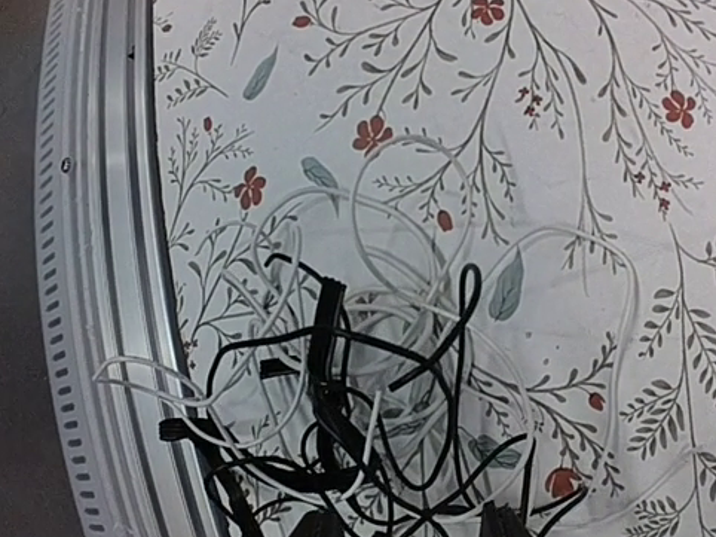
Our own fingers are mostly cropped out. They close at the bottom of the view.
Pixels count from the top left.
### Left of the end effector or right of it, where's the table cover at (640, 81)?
right

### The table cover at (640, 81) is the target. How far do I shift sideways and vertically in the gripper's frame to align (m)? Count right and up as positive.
[0.090, 0.080]

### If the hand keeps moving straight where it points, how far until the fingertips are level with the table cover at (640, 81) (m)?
0.119

